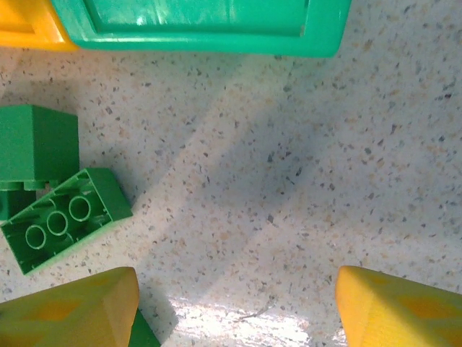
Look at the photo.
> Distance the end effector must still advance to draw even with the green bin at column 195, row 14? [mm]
63 mm
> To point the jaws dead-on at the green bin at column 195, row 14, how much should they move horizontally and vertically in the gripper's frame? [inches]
left: 0.7 in, up: 3.2 in
